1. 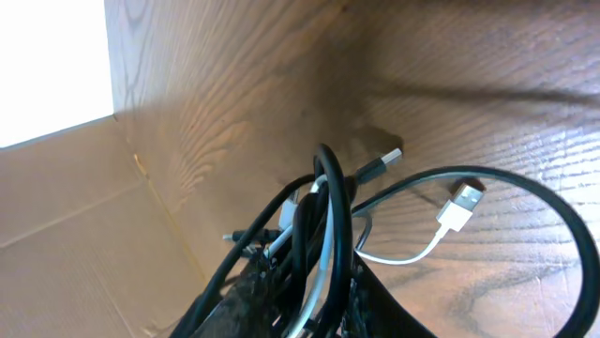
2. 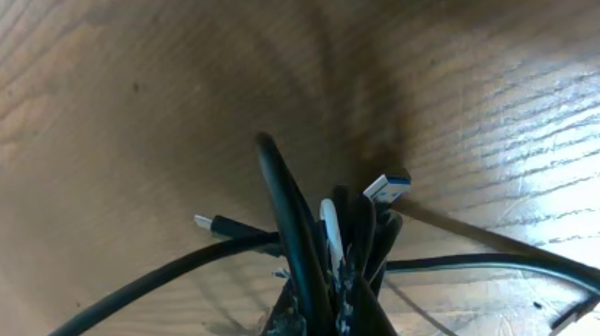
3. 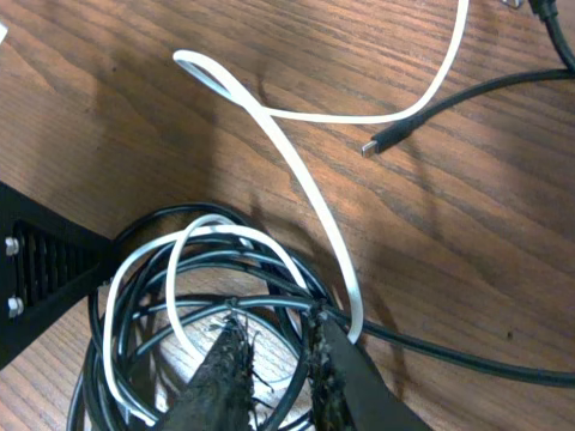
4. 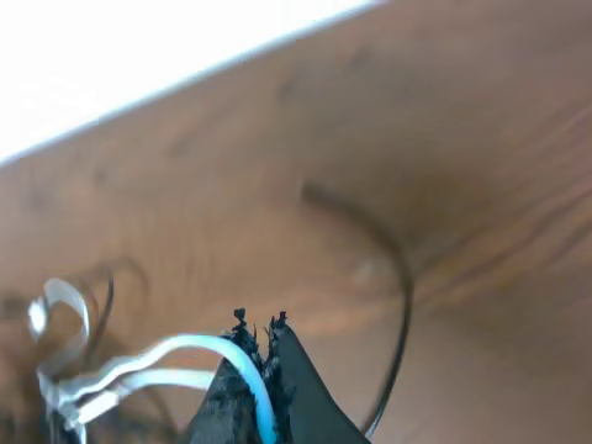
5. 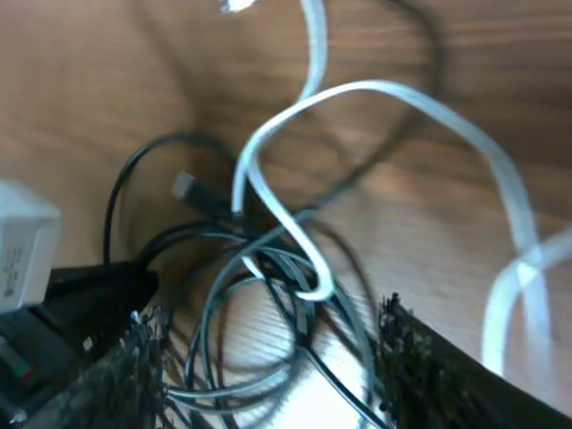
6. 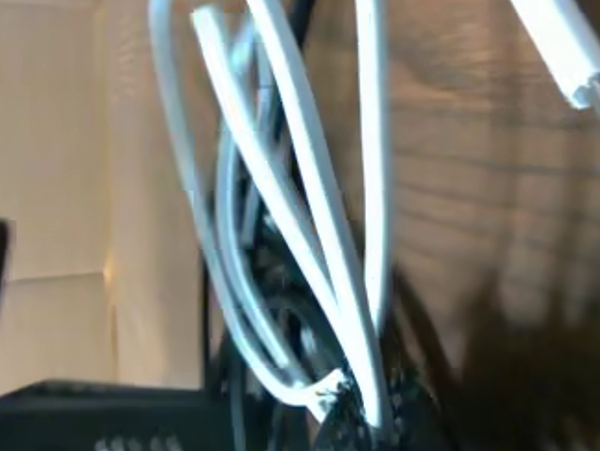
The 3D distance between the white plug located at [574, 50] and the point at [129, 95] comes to 55.2 centimeters.
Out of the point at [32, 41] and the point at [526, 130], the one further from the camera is the point at [32, 41].
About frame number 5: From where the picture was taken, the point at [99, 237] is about 26.9 centimeters away.
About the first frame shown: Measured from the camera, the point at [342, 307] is 6.8 centimeters away.
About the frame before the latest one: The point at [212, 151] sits 23.4 centimeters from the camera.
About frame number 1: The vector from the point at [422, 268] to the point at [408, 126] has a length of 11.1 centimeters.
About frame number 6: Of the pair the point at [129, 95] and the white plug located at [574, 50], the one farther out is the point at [129, 95].
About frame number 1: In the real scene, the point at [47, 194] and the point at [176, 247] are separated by 34.1 centimeters, point to point.
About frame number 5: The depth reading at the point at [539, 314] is 16.6 centimeters.
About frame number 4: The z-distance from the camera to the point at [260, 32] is 46.5 centimeters.
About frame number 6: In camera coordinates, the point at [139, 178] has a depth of 53.3 centimeters.
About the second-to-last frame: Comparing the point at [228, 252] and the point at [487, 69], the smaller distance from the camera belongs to the point at [487, 69].
